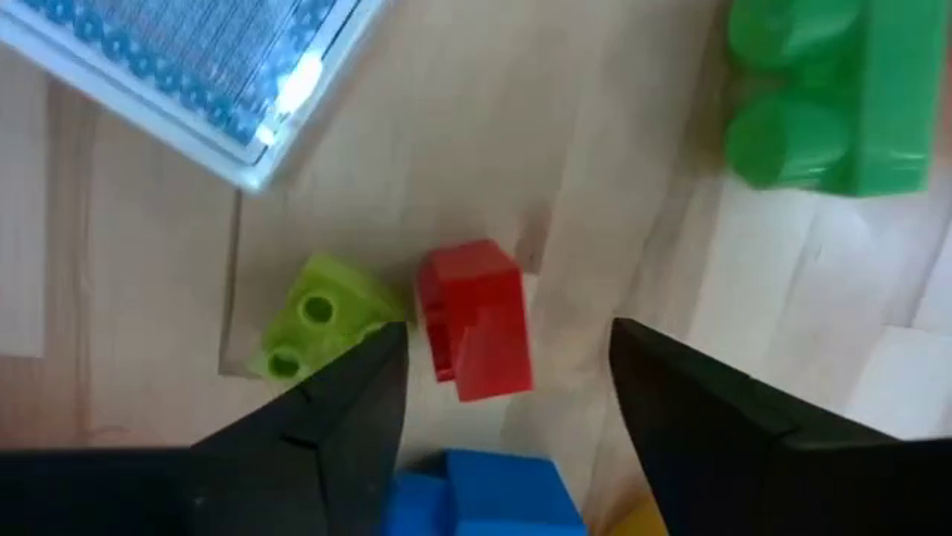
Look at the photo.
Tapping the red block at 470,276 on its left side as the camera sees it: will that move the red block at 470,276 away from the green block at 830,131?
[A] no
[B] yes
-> A
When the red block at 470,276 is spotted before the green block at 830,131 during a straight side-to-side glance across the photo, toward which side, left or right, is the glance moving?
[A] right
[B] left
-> A
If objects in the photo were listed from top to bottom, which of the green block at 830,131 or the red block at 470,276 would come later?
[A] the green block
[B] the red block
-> B
